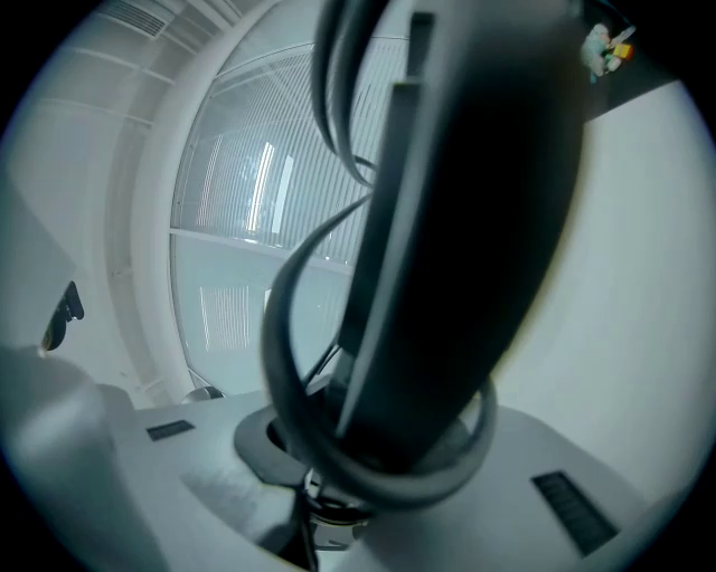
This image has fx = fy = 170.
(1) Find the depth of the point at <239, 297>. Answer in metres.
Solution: 0.684 metres.
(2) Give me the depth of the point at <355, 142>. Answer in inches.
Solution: 17.6 inches.
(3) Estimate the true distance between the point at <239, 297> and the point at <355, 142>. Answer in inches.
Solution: 30.8 inches.
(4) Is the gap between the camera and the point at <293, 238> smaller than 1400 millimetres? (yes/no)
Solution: Yes.
